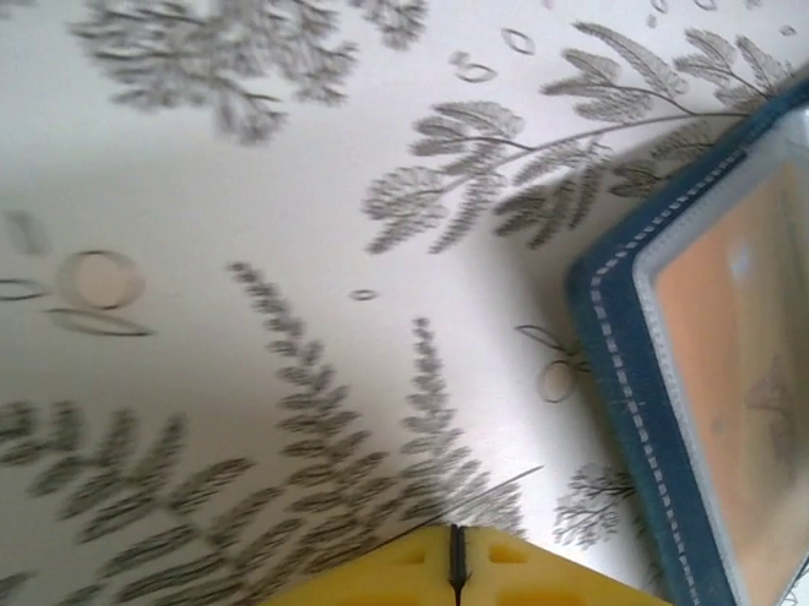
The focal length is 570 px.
**Question:** How far forward is the held card at (738, 391), measured from the fingertips along where the gripper points, in inches?
**Answer:** 0.9 inches

**Question:** How far should you strafe to line up with the held card at (738, 391)?
1: 2.1 inches to the left 2: 2.1 inches to the right
**Answer:** 2: 2.1 inches to the right

**Question:** Give the vertical distance between the gripper's pointing direction and the held card at (738, 391) in the hand-mounted camera view. Measure in inches.
**Answer:** 0.7 inches up

